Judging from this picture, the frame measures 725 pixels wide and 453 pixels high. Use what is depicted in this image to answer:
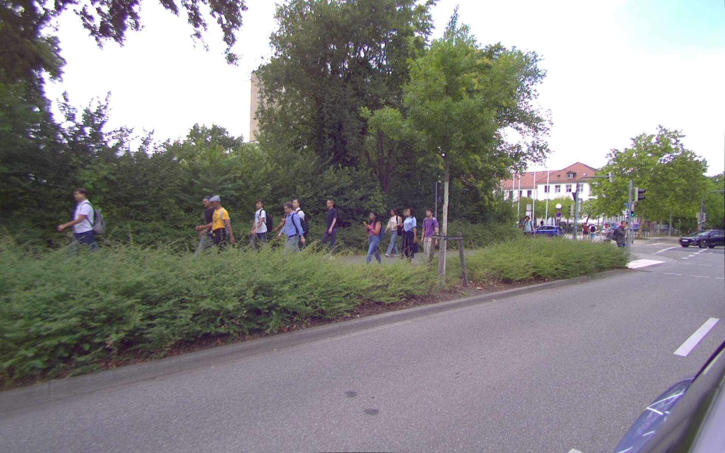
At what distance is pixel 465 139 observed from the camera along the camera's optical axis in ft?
22.9

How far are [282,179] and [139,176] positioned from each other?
427 centimetres

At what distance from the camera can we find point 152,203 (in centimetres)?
1041

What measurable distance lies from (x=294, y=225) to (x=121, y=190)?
466 centimetres

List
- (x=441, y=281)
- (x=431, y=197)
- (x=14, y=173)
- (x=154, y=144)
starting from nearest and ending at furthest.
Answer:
(x=441, y=281), (x=14, y=173), (x=154, y=144), (x=431, y=197)

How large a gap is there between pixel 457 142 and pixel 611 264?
323 inches

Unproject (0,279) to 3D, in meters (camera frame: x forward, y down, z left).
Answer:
(3.44, 0.50, 3.28)

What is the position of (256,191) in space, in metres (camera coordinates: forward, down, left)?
(13.62, -1.09, 3.67)

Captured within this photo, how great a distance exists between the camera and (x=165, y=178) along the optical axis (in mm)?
11321

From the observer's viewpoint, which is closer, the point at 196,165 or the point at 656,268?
the point at 196,165

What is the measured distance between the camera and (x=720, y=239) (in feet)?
101

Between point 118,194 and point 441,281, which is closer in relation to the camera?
point 441,281

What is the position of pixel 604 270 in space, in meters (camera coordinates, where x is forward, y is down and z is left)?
(11.60, 1.43, -7.63)

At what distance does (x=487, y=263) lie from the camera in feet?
29.4

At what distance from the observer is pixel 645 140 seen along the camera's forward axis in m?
42.9

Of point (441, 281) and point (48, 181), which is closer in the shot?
point (441, 281)

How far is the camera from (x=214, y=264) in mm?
4622

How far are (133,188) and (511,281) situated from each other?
9604 mm

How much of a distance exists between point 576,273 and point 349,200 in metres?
7.41

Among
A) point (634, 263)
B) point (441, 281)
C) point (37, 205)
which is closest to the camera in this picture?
point (441, 281)

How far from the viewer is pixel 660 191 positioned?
40.1 metres

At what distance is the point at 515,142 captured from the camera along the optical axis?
33.1m

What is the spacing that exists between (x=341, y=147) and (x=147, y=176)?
8.63 m
